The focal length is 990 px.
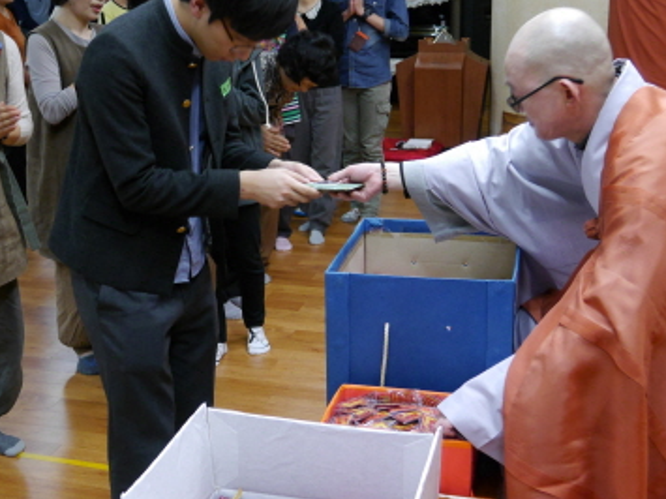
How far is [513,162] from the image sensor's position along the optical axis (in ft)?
7.20

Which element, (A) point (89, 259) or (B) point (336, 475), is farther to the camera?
(A) point (89, 259)

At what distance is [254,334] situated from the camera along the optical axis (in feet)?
12.8

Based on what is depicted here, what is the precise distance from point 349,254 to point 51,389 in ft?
5.76

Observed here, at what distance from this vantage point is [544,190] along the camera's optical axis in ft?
7.10

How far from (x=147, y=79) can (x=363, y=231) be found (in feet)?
2.39

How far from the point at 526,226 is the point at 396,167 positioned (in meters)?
0.32

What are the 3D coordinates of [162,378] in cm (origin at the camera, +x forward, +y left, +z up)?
(210, 36, -27)

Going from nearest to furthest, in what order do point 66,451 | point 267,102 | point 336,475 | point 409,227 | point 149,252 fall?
1. point 336,475
2. point 149,252
3. point 409,227
4. point 66,451
5. point 267,102

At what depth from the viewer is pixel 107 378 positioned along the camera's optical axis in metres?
2.09

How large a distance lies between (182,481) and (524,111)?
926mm

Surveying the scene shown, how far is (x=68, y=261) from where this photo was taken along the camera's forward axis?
80.0 inches

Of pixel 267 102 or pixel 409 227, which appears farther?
pixel 267 102

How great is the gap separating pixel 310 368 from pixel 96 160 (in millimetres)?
1975

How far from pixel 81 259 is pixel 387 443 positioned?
77 cm

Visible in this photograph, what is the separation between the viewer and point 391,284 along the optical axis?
204 cm

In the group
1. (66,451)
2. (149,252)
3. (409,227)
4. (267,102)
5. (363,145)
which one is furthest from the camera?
(363,145)

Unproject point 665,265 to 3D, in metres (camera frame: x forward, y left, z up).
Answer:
(1.71, -0.55, -0.03)

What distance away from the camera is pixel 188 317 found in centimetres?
219

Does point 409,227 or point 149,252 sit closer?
point 149,252

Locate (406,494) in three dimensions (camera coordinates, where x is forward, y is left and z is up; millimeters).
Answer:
(1662, -119, -402)

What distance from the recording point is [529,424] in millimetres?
1729

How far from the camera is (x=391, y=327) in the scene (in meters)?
2.09
